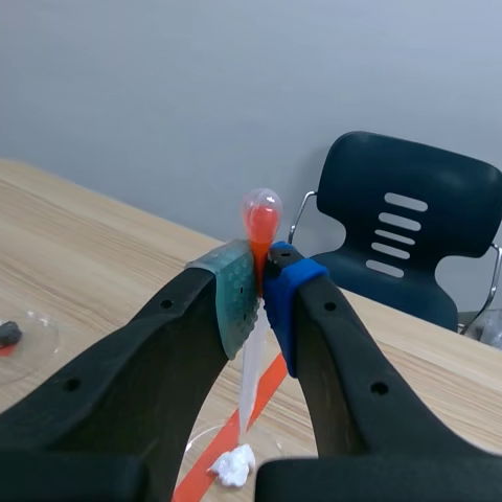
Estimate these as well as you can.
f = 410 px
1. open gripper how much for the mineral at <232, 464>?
3.2 cm
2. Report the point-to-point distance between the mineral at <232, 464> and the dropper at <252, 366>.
20.5 cm
